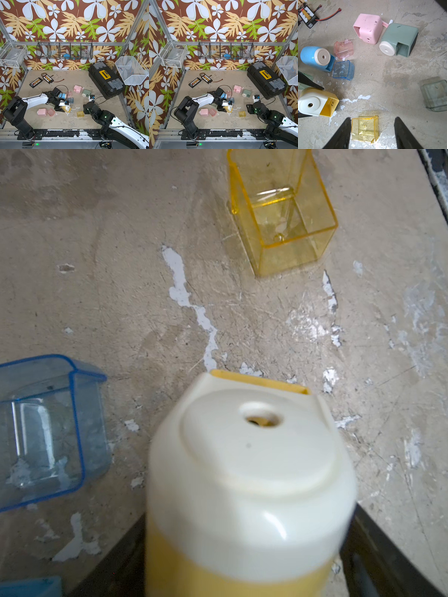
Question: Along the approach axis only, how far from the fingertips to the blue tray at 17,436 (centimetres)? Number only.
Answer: 4.2

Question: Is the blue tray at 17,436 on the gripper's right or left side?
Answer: left

